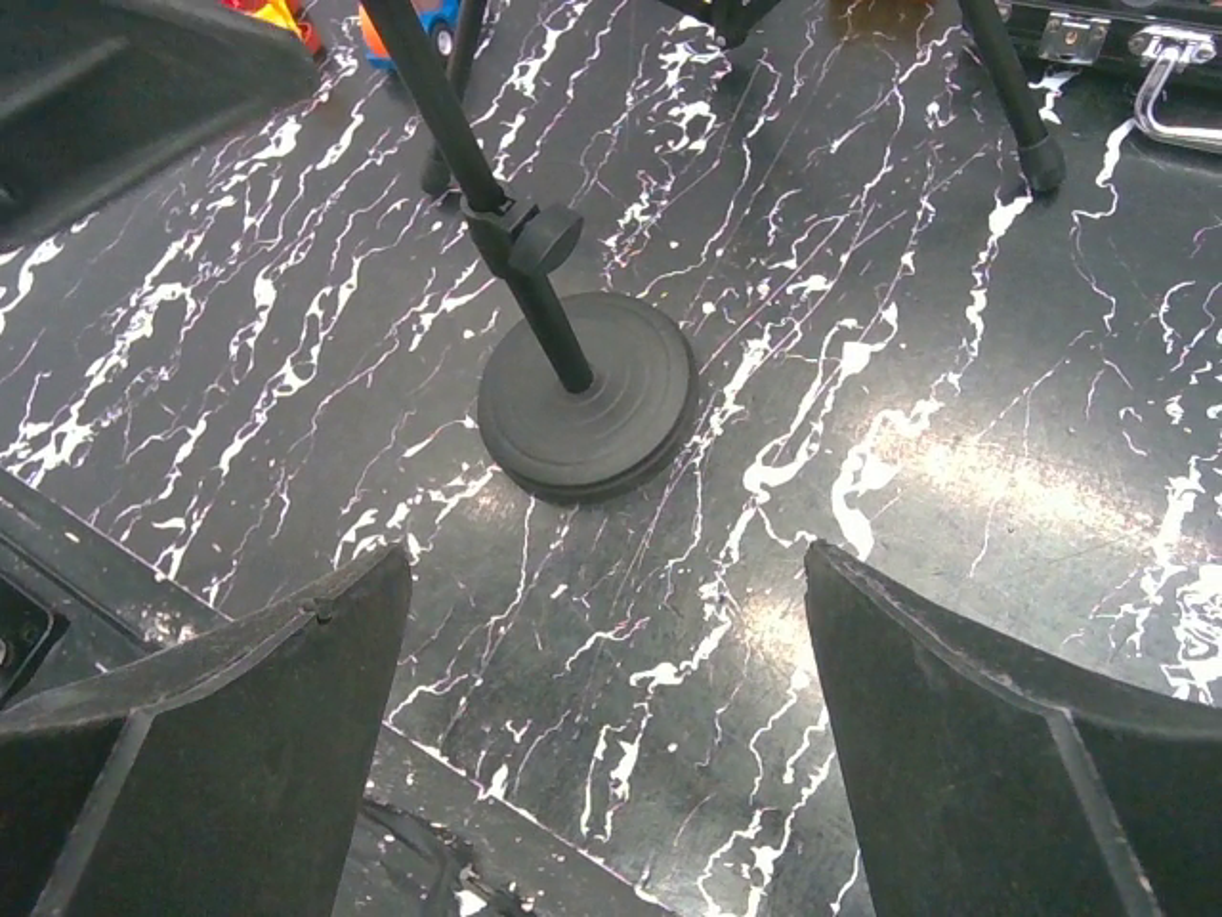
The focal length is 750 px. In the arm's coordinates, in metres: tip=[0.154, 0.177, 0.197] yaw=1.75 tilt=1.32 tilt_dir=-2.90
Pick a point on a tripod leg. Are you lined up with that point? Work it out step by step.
Tripod leg: at (1041, 157)
Going straight down, the gripper lands at: (718, 702)
Offset right in the image ≈ 0.174 m
Offset up in the image ≈ 0.244 m
Image right, in the arm's axes = (cos(yaw), sin(yaw)) = (cos(1.75), sin(1.75)) = (-0.178, 0.984)
Image up, in the arm's axes = (-sin(yaw), cos(yaw)) = (-0.984, -0.178)
Move = offset right · image right + offset up · image up = 0.174 · (-0.178, 0.984) + 0.244 · (-0.984, -0.178) = (-0.271, 0.128) m
Target = tip + move = (0.154, 0.177) + (-0.271, 0.128) = (-0.117, 0.305) m
Length of the move = √((-0.271)² + 0.128²) = 0.300 m
Lined up (within 0.02 m)? 0.300 ≥ 0.02, so no
